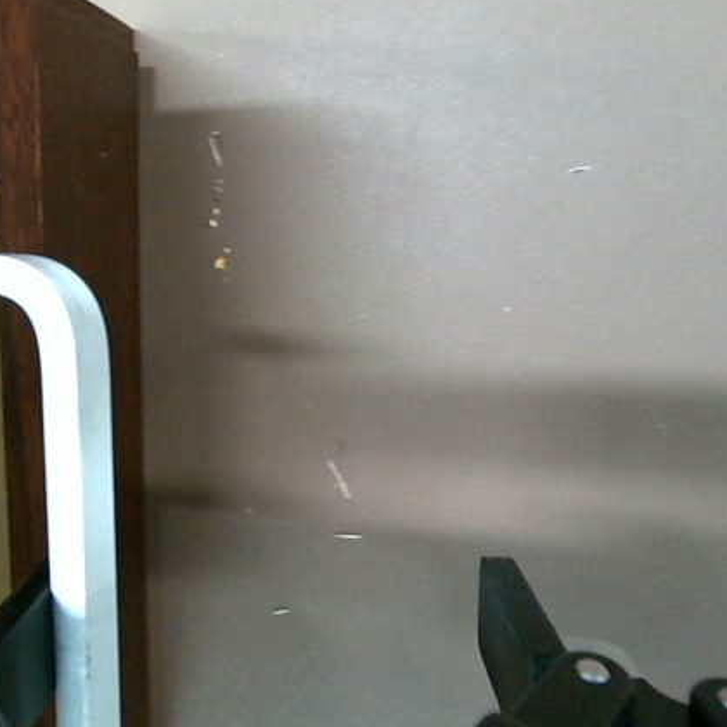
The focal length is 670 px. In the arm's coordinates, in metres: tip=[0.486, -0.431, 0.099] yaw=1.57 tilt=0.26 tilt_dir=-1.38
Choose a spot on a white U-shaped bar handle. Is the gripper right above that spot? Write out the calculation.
White U-shaped bar handle: at (61, 307)
Going straight down, the gripper lands at: (365, 440)
Gap right in the picture ≈ -0.030 m
Gap up in the picture ≈ 0.070 m
Picture right, in the arm's axes = (cos(yaw), sin(yaw)) = (cos(1.57), sin(1.57)) = (0.001, 1.000)
Picture up, in the arm's axes = (-sin(yaw), cos(yaw)) = (-1.000, 0.001)
Move = gap right × picture right + gap up × picture up = -0.030 × (0.001, 1.000) + 0.070 × (-1.000, 0.001) = (-0.070, -0.030) m
Target = tip + move = (0.486, -0.431) + (-0.070, -0.030) = (0.416, -0.461) m
Distance to move = √((-0.070)² + (-0.030)²) = 0.076 m
Lined up (within 0.02 m)? 0.076 ≥ 0.02, so no
